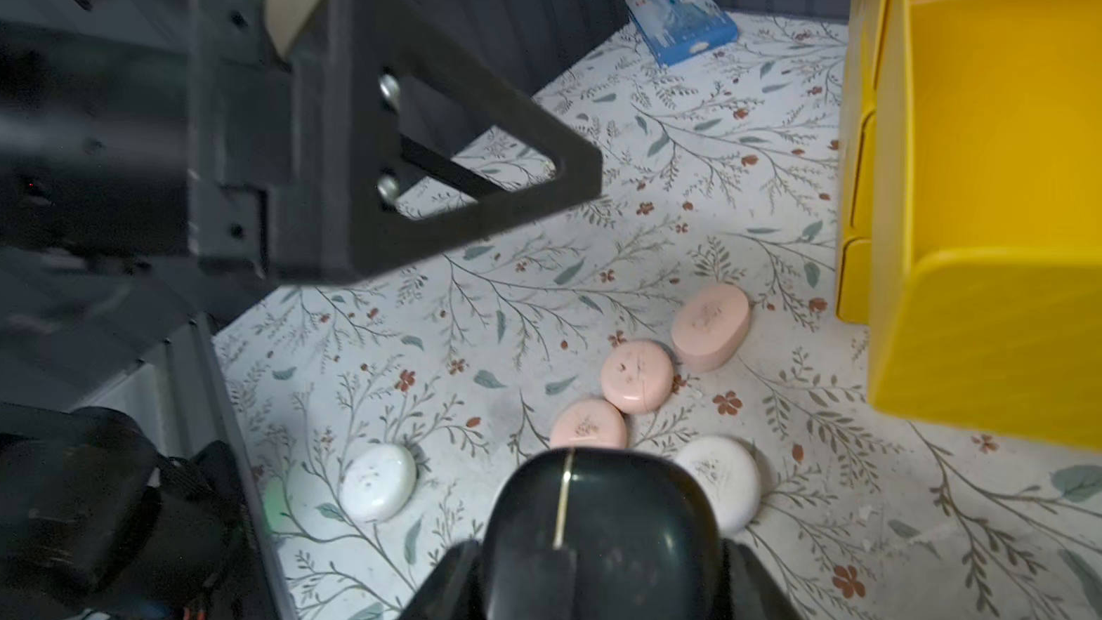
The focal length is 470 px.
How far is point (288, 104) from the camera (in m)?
0.107
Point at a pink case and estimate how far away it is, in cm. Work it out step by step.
Location: (711, 323)
Edge pixels: (678, 354), (747, 299)
Size in pixels = √((747 - 678)² + (354 - 299)²) = 88 px
Real size ≈ 5.9 cm
Depth = focal length · real size / size in pixels = 470 · 5.9 / 88 = 31.5 cm
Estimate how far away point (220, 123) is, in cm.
10.3
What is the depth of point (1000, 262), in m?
0.082
